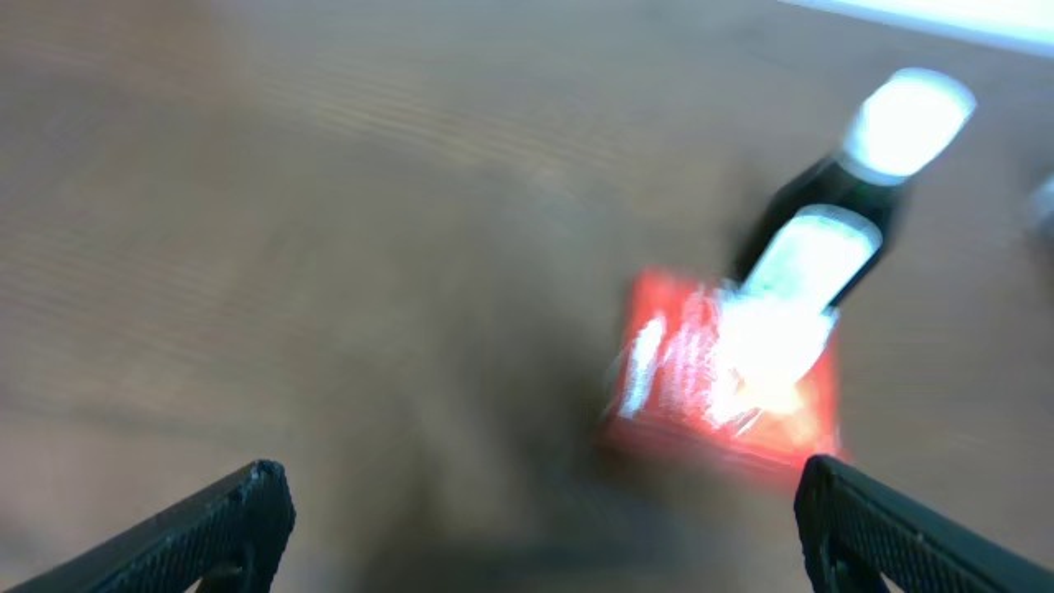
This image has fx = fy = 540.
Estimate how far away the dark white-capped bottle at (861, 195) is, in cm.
20.9
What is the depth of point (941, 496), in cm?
22.0
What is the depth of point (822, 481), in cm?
7.8
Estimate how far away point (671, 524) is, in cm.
20.4
